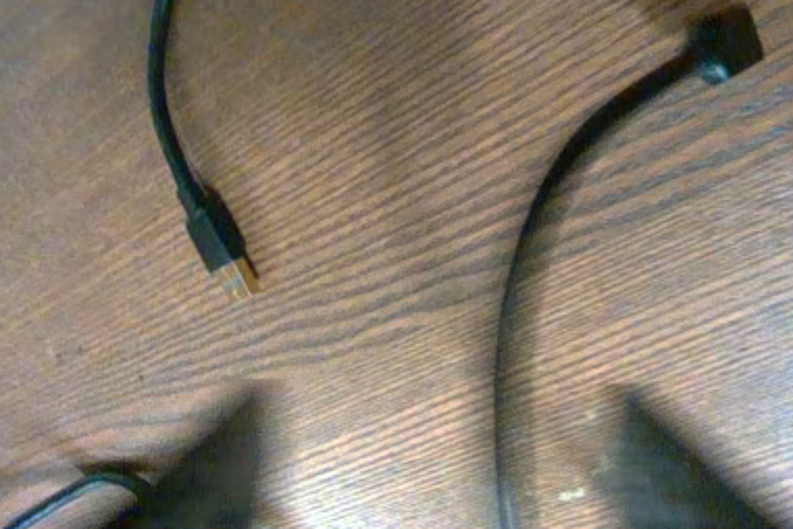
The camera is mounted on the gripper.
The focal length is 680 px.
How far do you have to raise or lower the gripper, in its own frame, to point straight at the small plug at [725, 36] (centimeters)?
3.2 up
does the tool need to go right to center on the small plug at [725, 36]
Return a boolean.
True
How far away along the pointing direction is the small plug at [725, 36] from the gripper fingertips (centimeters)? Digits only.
9.2
